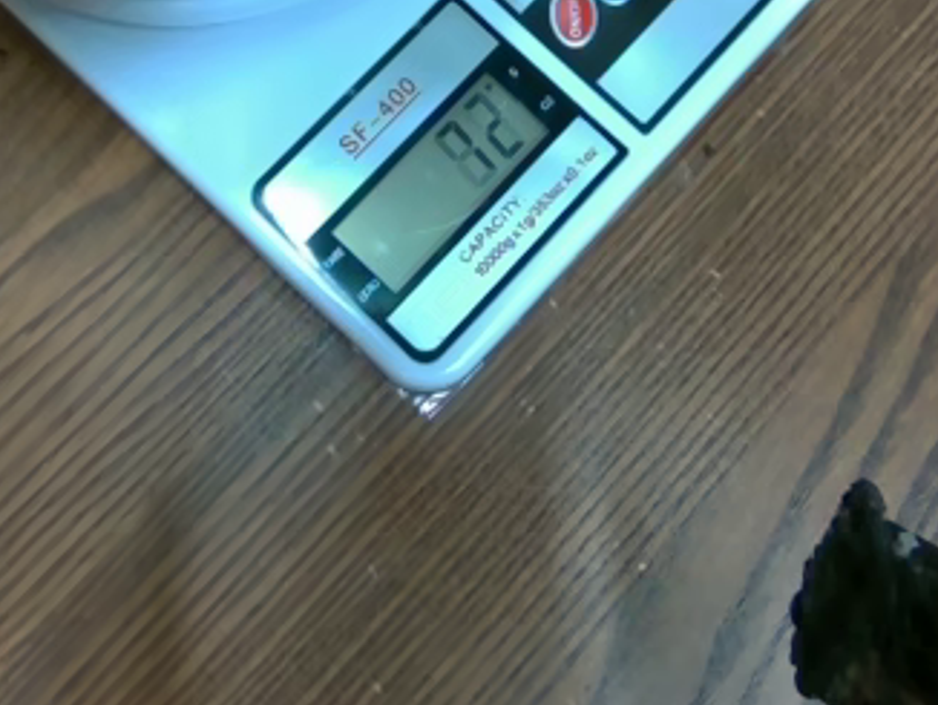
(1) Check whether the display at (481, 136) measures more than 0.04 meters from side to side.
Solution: No.
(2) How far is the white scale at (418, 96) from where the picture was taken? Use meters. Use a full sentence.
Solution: The white scale at (418, 96) is at a depth of 0.213 meters.
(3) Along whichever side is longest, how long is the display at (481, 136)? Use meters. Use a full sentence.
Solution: The estimate for the length of the display at (481, 136) is 0.050 meters.
